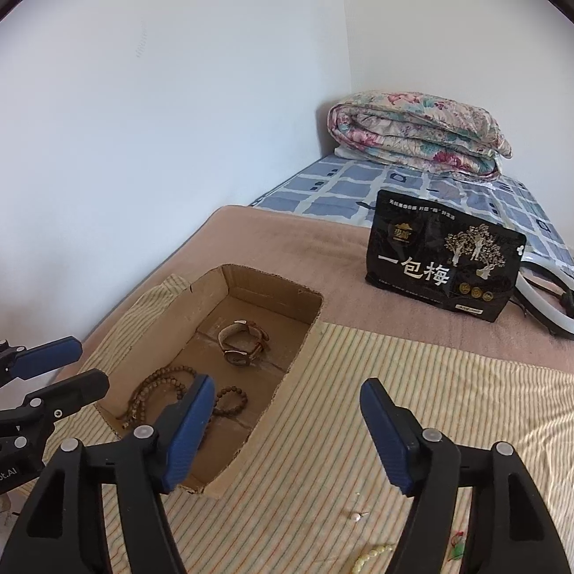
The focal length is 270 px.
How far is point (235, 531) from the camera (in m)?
0.194
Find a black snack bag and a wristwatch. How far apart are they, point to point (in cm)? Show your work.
Black snack bag: at (435, 254), depth ≈ 33.9 cm
Wristwatch: at (239, 357), depth ≈ 31.3 cm
Offset in the image plane ≈ 30.1 cm
Depth offset = 33.9 - 31.3 = 2.6 cm
Total distance = √(offset in the image plane² + depth offset²) = √(30.1² + 2.6²) = 30.2 cm
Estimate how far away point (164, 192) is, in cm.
47.3
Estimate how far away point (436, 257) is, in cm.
34.0
